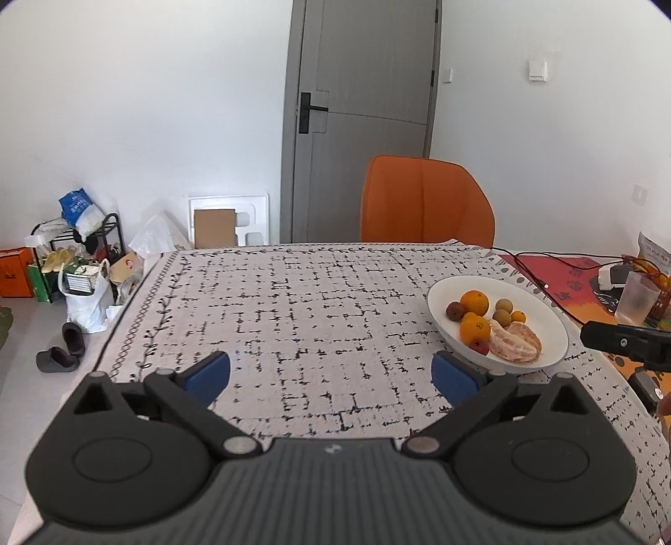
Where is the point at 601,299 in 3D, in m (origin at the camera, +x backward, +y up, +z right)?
(-0.504, -0.045, 0.600)

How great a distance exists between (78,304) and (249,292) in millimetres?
1461

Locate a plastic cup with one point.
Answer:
[635,299]

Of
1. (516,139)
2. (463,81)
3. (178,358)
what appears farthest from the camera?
(463,81)

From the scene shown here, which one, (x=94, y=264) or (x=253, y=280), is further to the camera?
(x=94, y=264)

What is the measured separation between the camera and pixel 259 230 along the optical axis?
5.724 ft

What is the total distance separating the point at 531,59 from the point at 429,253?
105.2cm

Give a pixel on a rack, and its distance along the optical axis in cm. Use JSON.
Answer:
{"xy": [79, 260], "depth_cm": 130.1}

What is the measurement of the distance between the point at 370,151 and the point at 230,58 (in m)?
0.961

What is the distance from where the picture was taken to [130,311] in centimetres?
36.1

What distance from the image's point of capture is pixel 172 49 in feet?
3.808

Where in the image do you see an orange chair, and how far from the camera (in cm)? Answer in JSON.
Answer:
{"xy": [423, 201], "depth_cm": 90.9}

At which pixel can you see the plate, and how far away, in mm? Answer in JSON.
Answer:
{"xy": [549, 318], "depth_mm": 363}

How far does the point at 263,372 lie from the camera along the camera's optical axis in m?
0.301

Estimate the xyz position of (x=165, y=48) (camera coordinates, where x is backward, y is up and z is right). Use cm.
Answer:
(-114.6, 124.1, -89.8)

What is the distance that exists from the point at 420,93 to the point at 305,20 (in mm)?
786

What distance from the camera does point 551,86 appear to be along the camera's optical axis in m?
0.776

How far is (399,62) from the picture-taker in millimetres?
1443

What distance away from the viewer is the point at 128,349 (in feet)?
0.975

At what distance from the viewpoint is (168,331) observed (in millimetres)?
337

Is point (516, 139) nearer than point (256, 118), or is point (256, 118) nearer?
point (516, 139)
